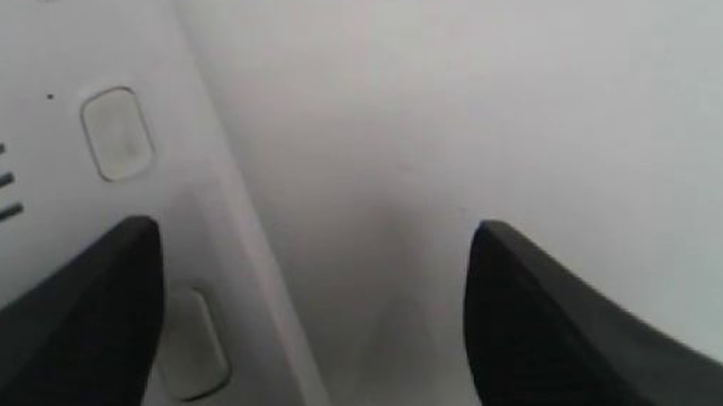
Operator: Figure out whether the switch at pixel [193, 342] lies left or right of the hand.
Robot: Left
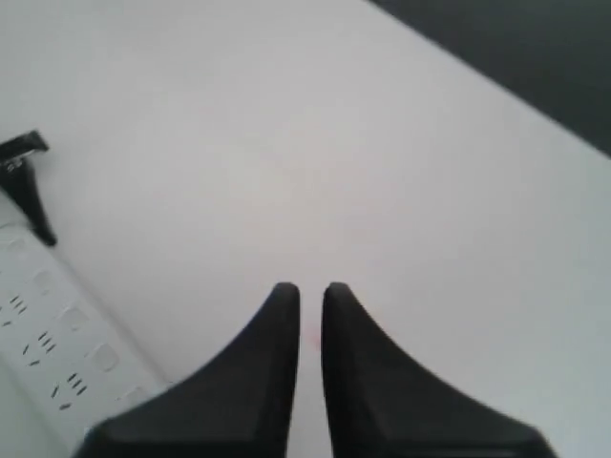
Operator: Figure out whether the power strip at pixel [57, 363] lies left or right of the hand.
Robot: Left
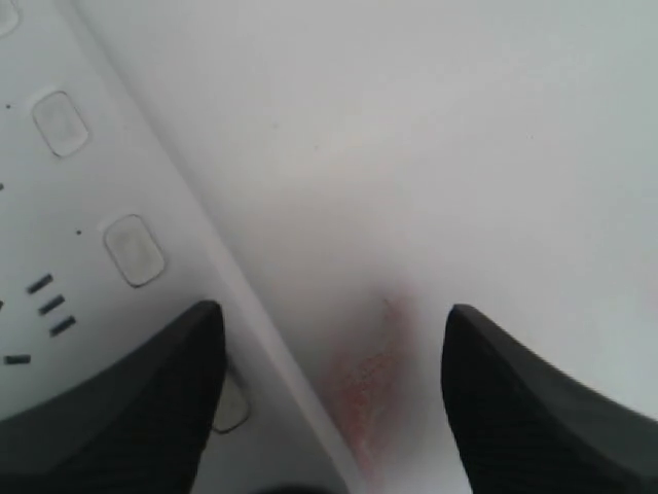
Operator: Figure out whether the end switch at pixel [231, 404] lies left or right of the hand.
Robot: Left
